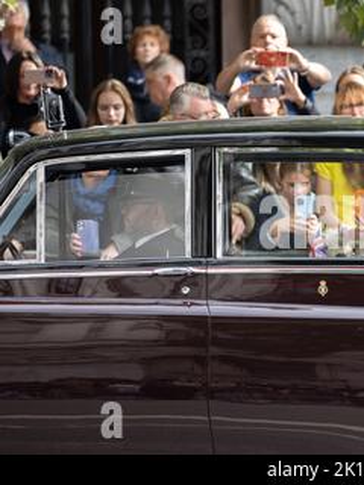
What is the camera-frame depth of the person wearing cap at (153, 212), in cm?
1463.3
